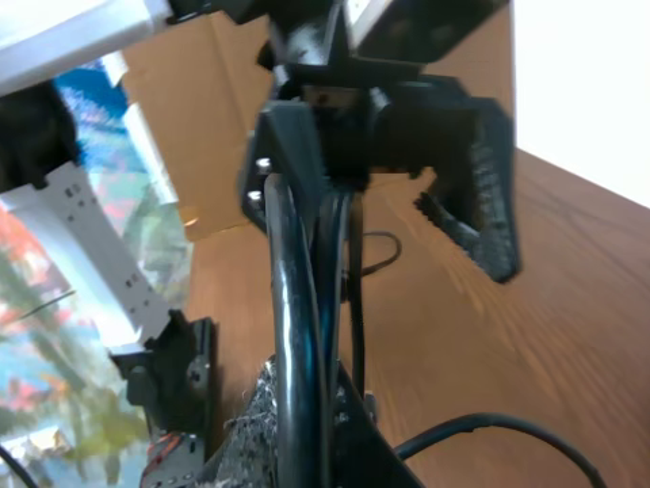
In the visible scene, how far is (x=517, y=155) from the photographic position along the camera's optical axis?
106.0 cm

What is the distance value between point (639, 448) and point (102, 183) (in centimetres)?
103.0

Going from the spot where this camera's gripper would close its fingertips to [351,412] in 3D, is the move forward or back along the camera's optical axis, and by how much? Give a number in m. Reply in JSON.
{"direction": "back", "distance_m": 0.024}

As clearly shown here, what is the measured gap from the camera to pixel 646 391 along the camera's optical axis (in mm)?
485

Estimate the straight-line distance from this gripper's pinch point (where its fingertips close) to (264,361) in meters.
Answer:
0.571

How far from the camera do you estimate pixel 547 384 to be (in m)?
0.514

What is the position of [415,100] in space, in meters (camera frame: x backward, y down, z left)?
(-0.208, -0.067, -0.042)

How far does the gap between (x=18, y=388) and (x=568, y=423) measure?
1377mm

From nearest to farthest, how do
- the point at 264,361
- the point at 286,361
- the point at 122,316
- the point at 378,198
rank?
the point at 286,361 < the point at 122,316 < the point at 264,361 < the point at 378,198

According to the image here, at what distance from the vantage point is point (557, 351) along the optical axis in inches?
21.68

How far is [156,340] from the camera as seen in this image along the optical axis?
1.519 ft

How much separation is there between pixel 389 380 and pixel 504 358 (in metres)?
0.143

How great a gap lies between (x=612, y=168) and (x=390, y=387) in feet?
1.936

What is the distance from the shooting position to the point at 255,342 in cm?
68.3

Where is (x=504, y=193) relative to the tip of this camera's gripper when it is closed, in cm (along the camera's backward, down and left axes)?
(-11.1, -5.8, -8.8)

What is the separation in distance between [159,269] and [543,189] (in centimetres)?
89.3

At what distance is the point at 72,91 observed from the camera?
87.5 cm

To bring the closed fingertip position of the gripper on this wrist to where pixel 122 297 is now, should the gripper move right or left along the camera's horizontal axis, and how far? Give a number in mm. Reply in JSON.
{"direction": "left", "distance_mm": 194}

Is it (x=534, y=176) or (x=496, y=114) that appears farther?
(x=534, y=176)

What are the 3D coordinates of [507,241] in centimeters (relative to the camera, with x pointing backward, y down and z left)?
(-20.2, -0.1, -8.1)

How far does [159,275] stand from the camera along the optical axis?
1101mm

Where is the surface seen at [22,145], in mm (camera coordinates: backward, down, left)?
(-329, -78, 240)

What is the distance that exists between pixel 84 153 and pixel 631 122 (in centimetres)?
106.2

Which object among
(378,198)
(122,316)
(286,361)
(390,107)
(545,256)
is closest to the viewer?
(286,361)

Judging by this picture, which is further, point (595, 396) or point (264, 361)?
point (264, 361)

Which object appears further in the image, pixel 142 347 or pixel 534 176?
pixel 534 176

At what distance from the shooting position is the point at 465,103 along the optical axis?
217 millimetres
